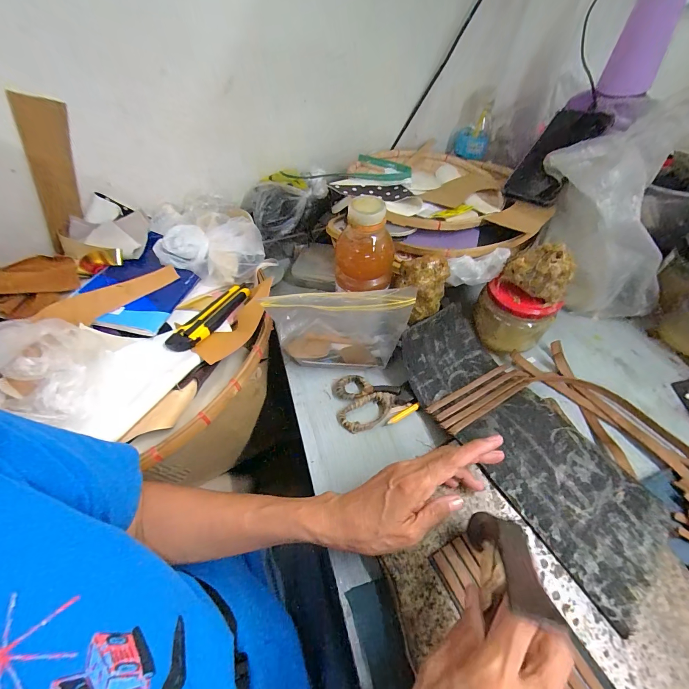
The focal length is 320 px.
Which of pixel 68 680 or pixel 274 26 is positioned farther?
pixel 274 26

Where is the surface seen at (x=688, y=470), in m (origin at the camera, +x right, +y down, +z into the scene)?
(0.369, 0.137, 0.338)

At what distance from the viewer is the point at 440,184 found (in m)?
0.528

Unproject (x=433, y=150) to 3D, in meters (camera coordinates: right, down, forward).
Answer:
(0.168, -0.365, 0.604)

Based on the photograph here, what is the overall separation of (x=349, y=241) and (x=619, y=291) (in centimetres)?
39.1

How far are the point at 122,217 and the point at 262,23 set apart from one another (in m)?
0.360

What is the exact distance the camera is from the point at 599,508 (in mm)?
301

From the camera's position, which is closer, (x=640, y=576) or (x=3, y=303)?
(x=640, y=576)

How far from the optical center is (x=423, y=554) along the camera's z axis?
11.39 inches

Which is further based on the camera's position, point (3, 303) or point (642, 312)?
point (642, 312)

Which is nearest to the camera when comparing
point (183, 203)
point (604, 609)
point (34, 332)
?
point (604, 609)

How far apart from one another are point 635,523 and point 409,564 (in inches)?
8.48

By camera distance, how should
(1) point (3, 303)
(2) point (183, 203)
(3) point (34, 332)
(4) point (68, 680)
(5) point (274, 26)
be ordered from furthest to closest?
(2) point (183, 203) → (1) point (3, 303) → (3) point (34, 332) → (5) point (274, 26) → (4) point (68, 680)

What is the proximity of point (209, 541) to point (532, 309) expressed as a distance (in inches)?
16.93

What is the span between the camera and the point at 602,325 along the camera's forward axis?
46.8 cm

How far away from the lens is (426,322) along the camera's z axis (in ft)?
1.329

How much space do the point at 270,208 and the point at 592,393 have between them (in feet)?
1.714

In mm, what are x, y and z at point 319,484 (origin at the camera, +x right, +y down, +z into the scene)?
(-29, 161, 357)

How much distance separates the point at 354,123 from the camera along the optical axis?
2.167 feet

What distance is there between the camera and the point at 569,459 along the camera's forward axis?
330mm

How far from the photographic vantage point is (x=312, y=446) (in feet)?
1.249

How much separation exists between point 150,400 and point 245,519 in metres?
0.178

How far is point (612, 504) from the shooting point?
303mm
